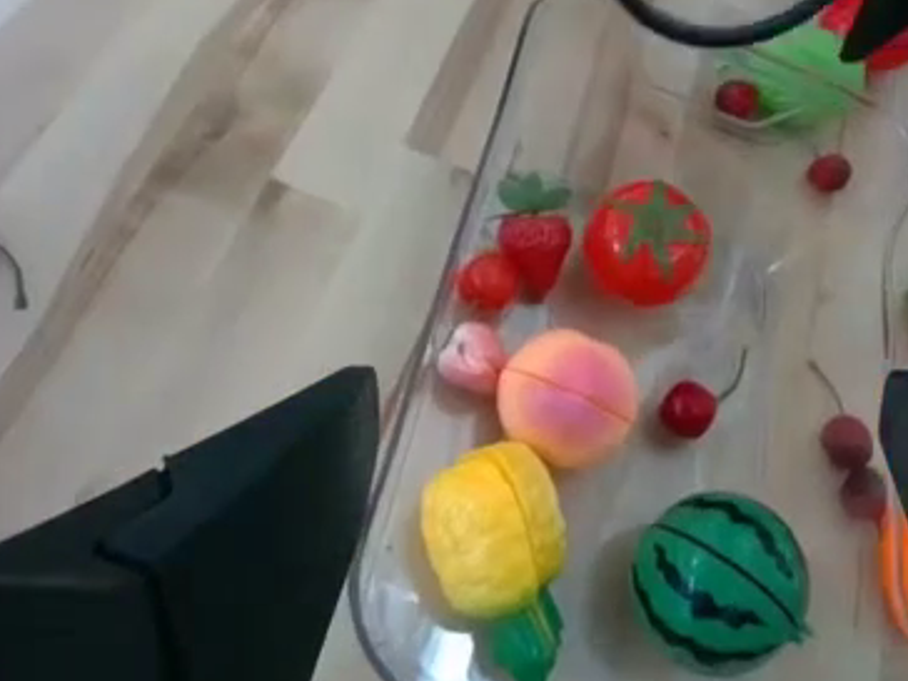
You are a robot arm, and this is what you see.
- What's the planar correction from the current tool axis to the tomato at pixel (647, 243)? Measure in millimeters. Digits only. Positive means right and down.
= [+25, +52]
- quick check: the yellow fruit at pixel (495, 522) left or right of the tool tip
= left
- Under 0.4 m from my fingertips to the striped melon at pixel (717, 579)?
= yes
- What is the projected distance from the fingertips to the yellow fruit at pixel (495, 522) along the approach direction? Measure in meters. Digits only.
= 0.121
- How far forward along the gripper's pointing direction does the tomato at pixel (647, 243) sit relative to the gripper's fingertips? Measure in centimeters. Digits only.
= 22.3
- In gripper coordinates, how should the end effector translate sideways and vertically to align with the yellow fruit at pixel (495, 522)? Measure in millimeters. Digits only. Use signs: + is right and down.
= [-32, +114]
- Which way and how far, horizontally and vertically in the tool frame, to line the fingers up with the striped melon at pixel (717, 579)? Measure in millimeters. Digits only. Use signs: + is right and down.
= [+41, +134]
